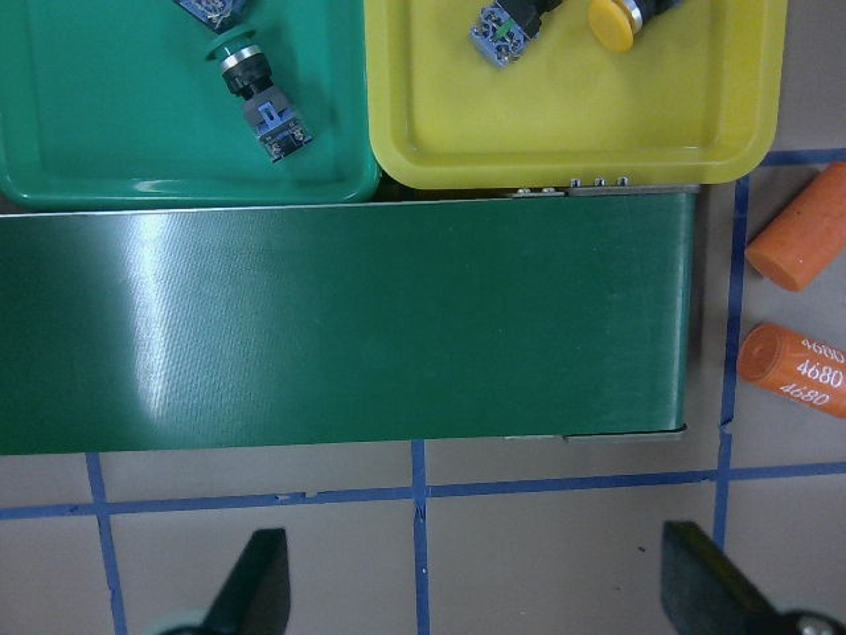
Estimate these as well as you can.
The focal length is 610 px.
<question>Along the gripper's pointing direction, would the cylinder near (785, 363) lie beyond a 40 centimetres advance? Return a boolean.</question>
<answer>false</answer>
<question>side-to-side offset of the cylinder near (785, 363) from fingertips
Answer in centimetres. Round it.</question>
<answer>My estimate is 24 centimetres right.</answer>
